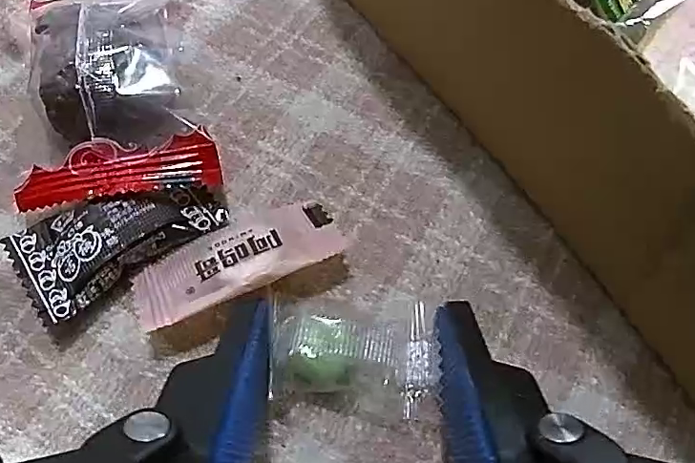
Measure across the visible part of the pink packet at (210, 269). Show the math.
True span: about 4.9 cm
Endpoints: (135, 302), (332, 218)
Apparent span = sqrt((332 - 135)^2 + (302 - 218)^2) = 214 px
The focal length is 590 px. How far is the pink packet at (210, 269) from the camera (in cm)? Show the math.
Distance = focal length * true span / apparent span = 590 * 4.9 / 214 = 13.5 cm
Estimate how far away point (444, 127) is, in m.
0.156
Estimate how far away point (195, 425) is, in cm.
8.0
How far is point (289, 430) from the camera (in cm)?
11.2
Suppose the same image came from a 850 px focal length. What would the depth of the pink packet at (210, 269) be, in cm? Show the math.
Distance = focal length * true span / apparent span = 850 * 4.9 / 214 = 19.5 cm
